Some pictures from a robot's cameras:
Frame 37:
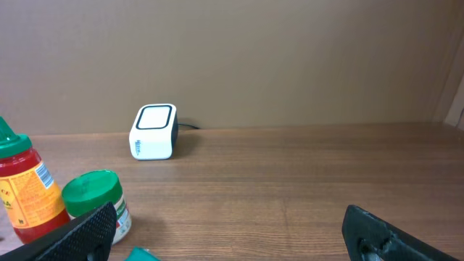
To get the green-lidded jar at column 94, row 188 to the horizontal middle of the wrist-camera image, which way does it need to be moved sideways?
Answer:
Right
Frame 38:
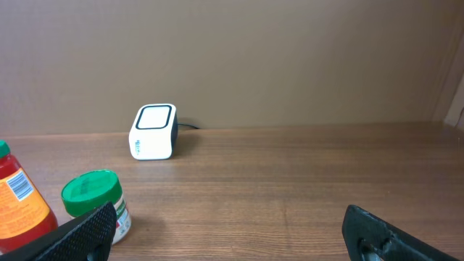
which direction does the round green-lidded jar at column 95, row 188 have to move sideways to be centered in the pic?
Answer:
Right
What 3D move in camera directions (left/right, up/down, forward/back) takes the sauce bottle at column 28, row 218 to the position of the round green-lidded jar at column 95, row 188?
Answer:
Right: 2.8 inches, up: 1.2 inches and forward: 0.6 inches
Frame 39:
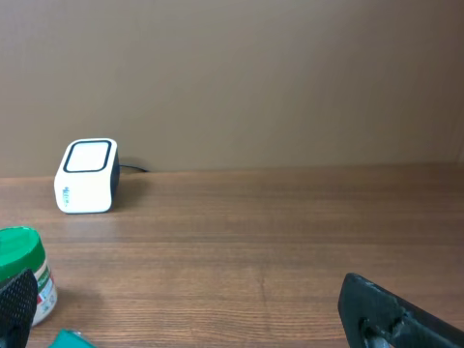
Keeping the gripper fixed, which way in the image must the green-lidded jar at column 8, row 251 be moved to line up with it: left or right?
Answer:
Right
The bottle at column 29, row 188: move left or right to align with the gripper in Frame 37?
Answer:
Right
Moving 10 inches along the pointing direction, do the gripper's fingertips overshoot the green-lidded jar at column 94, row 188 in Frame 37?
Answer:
Yes
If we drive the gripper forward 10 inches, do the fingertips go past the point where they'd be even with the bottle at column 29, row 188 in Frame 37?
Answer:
Yes
